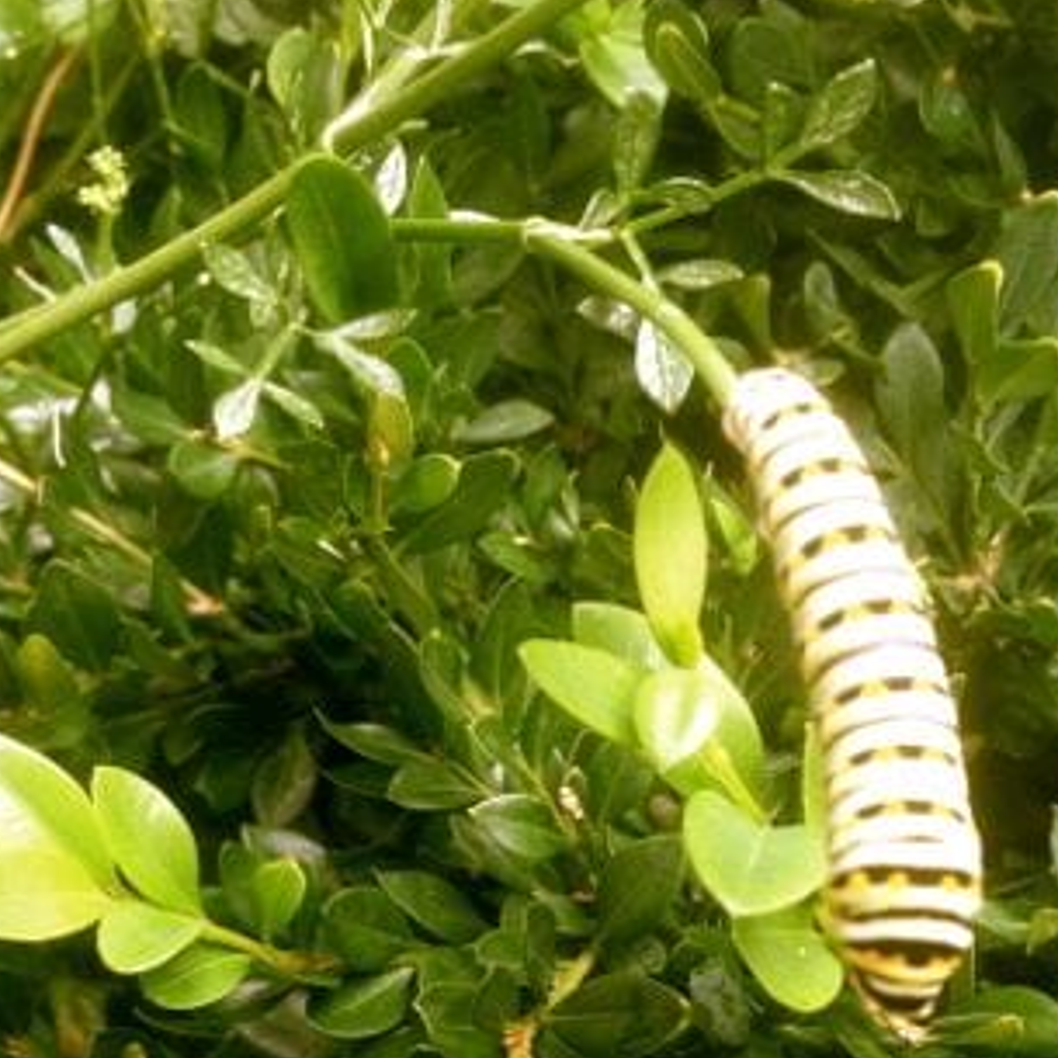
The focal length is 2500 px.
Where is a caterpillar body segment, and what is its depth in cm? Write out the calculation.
Location: (865, 702)
Edges: (782, 369), (927, 1014)
Apparent size = √((927 − 782)² + (1014 − 369)²) = 661 px
True size ≈ 4.3 cm
Distance from the camera = focal length × true size ÷ apparent size = 2500 × 4.3 ÷ 661 = 16.3 cm
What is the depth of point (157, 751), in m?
0.209
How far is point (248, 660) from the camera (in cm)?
20.4
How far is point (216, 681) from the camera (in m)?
0.206
